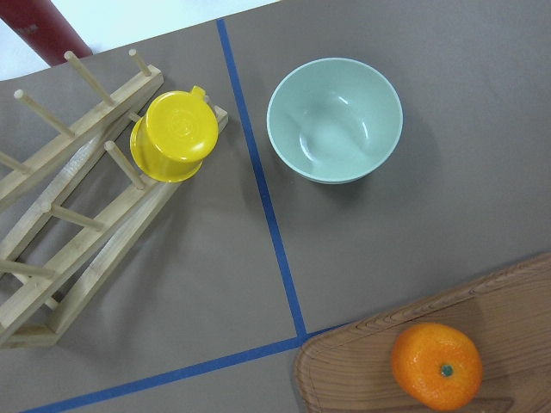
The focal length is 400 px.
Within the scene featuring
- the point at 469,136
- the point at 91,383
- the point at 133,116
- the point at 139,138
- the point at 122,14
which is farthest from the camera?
the point at 122,14

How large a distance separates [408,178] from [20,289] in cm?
39.4

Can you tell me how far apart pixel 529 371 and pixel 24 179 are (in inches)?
20.34

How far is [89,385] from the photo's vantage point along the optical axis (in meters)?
0.411

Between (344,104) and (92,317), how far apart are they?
0.360 metres

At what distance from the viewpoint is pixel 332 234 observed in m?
0.429

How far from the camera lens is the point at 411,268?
0.412 meters

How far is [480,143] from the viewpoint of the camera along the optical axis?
1.440ft

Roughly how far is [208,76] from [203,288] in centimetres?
25.9

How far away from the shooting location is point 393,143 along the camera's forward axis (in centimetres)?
38.8

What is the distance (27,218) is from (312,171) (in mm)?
324

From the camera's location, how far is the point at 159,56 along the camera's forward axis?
51.2 centimetres

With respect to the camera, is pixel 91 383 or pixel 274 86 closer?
pixel 91 383

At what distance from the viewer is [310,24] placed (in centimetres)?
50.1

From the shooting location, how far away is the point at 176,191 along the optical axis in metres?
0.459

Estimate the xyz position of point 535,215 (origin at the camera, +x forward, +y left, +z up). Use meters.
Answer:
(0.413, -0.269, -0.007)

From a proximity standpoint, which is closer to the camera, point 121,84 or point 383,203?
point 383,203

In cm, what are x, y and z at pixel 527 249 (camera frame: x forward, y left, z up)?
(40.5, -25.5, -4.1)

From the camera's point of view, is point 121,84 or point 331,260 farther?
point 121,84

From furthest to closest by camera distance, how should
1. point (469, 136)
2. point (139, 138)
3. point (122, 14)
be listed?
point (122, 14) → point (469, 136) → point (139, 138)

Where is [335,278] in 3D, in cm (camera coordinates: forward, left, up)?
(41.7, -6.2, -7.2)

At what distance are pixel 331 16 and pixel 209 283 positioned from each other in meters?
0.357

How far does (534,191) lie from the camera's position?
419 mm
